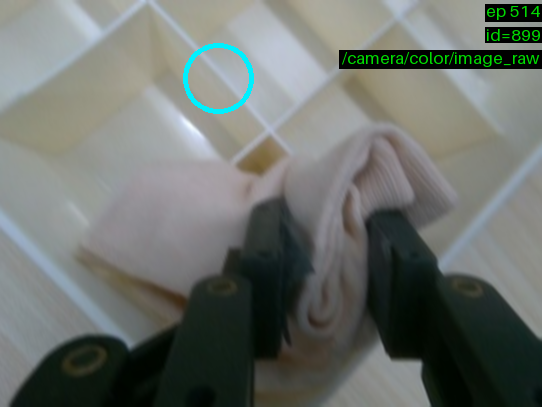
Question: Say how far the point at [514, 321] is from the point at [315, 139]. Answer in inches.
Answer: 5.0

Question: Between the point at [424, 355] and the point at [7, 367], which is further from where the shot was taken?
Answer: point at [7, 367]

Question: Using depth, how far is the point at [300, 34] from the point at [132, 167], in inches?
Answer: 3.9

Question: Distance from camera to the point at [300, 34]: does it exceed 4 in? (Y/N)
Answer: Y

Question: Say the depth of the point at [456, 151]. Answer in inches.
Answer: 6.1

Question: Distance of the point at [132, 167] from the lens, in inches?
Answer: 6.4

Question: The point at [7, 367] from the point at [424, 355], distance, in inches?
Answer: 6.4

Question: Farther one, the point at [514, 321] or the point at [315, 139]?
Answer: point at [315, 139]

